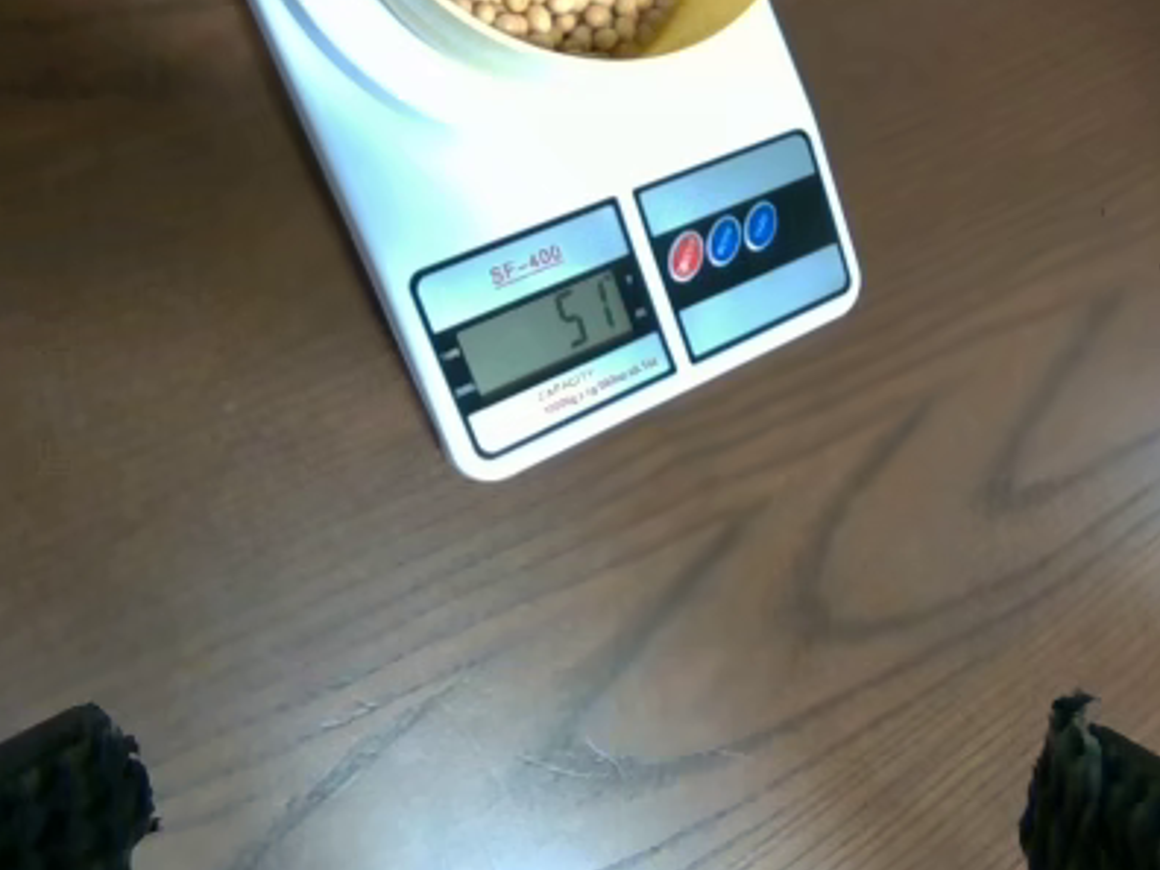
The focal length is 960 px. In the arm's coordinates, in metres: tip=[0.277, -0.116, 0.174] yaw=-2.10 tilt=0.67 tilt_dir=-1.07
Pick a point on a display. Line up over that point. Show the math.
Display: at (569, 320)
Going straight down, the gripper lands at: (341, 622)
Error right in the picture ≈ 0.058 m
Error up in the picture ≈ 0.086 m
Picture right, in the arm's axes = (cos(yaw), sin(yaw)) = (cos(-2.10), sin(-2.10)) = (-0.505, -0.863)
Picture up, in the arm's axes = (-sin(yaw), cos(yaw)) = (0.863, -0.505)
Move = error right × picture right + error up × picture up = 0.058 × (-0.505, -0.863) + 0.086 × (0.863, -0.505) = (0.045, -0.093) m
New position = tip + move = (0.277, -0.116) + (0.045, -0.093) = (0.322, -0.209) m
Length of the move = √(0.045² + (-0.093)²) = 0.103 m
Lined up already (within 0.02 m)? 0.103 ≥ 0.02, so no
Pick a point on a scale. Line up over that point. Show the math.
Scale: at (596, 218)
Going straight down, the gripper lands at: (341, 622)
Error right in the picture ≈ 0.064 m
Error up in the picture ≈ 0.116 m
Picture right, in the arm's axes = (cos(yaw), sin(yaw)) = (cos(-2.10), sin(-2.10)) = (-0.505, -0.863)
Picture up, in the arm's axes = (-sin(yaw), cos(yaw)) = (0.863, -0.505)
Move = error right × picture right + error up × picture up = 0.064 × (-0.505, -0.863) + 0.116 × (0.863, -0.505) = (0.068, -0.114) m
New position = tip + move = (0.277, -0.116) + (0.068, -0.114) = (0.345, -0.230) m
Length of the move = √(0.068² + (-0.114)²) = 0.133 m
Lined up already (within 0.02 m)? 0.133 ≥ 0.02, so no
